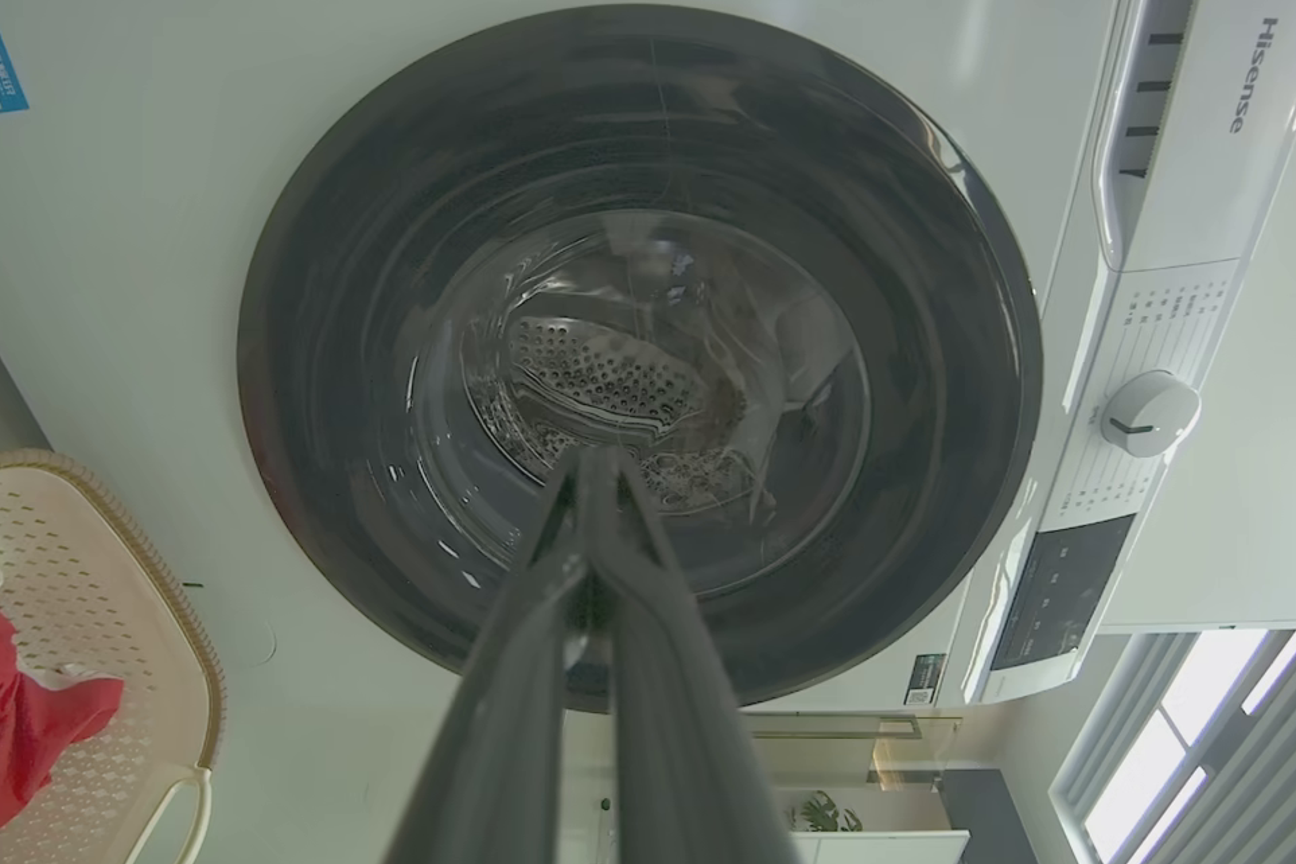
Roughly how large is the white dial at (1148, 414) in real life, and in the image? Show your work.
Actual size ≈ 5.8 cm
Edge pixels: (1125, 451), (1174, 374)
Apparent size = √((1174 - 1125)² + (451 - 374)²) = 91 px
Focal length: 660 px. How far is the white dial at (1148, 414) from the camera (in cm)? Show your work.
Distance from the camera = focal length · actual size / apparent size = 660 · 5.8 / 91 = 42.1 cm
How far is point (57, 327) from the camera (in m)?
0.43
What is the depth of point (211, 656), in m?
0.48
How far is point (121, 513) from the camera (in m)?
0.41
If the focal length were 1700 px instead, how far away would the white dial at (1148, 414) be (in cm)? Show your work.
Distance from the camera = focal length · actual size / apparent size = 1700 · 5.8 / 91 = 108.4 cm
